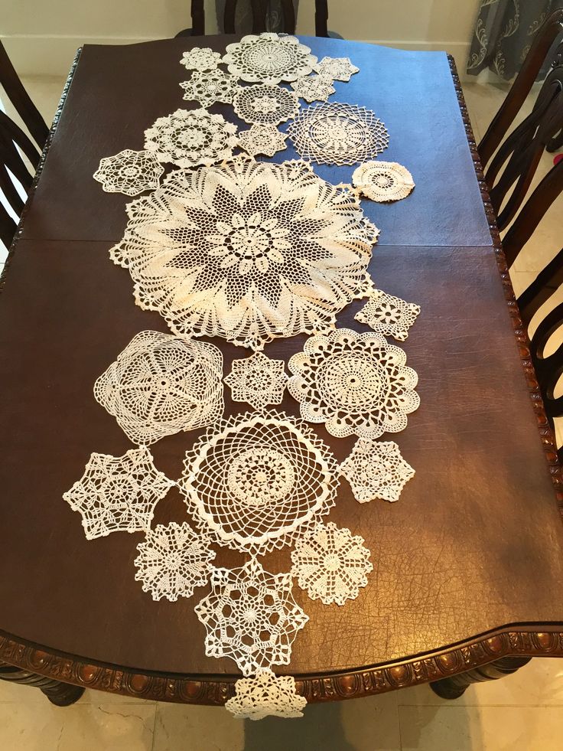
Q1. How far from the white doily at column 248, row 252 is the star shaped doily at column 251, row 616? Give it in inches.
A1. Around 30.7 in

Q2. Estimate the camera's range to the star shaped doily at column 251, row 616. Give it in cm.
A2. Around 126.3 cm

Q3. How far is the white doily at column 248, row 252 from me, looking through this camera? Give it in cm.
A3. Around 166.6 cm

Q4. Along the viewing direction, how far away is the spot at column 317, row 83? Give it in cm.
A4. Around 199.4 cm

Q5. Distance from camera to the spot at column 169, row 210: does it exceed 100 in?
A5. No

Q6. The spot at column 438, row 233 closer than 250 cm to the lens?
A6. Yes

